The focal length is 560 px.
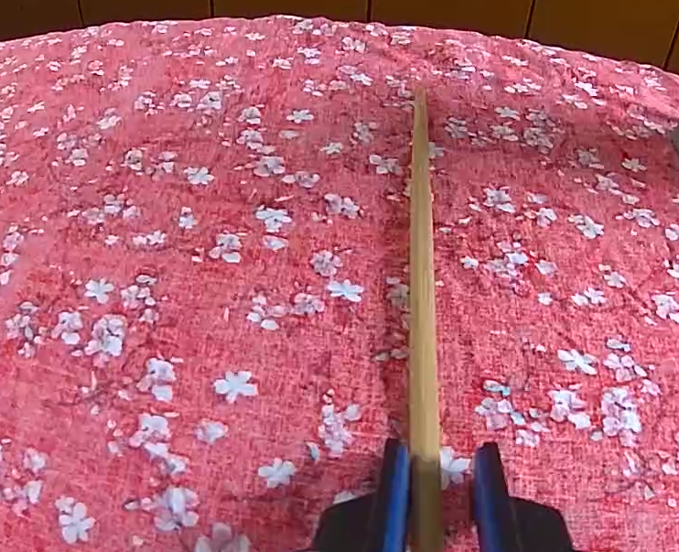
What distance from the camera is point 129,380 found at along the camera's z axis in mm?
143

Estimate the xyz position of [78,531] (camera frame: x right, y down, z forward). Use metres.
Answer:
(-0.065, 0.057, 0.114)

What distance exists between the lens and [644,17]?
3.609ft

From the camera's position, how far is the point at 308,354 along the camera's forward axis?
14.7 cm

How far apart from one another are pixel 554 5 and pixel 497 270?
1230 mm

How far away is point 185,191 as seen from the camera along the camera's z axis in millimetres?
197

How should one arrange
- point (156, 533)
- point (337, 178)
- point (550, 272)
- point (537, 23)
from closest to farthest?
point (156, 533), point (550, 272), point (337, 178), point (537, 23)

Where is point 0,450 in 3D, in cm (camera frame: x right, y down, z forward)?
(-9.4, 4.3, 12.7)

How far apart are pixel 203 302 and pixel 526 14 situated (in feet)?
4.145

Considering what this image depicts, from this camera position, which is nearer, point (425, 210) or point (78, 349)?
point (78, 349)

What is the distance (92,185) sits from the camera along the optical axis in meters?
0.202

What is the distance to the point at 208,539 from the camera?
0.372 ft

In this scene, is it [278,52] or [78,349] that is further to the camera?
[278,52]

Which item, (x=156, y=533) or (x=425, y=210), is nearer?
(x=156, y=533)

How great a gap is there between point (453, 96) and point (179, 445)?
0.189m

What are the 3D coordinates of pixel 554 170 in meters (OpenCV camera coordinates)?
(0.082, -0.042, 0.206)

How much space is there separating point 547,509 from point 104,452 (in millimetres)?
104

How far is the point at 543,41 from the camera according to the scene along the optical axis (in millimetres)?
1205

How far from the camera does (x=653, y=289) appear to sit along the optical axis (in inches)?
6.41

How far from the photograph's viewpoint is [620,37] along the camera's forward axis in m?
1.154

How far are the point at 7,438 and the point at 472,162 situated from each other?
183 millimetres

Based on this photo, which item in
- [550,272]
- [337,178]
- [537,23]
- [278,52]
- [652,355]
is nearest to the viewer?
[652,355]

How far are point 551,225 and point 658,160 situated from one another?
81mm
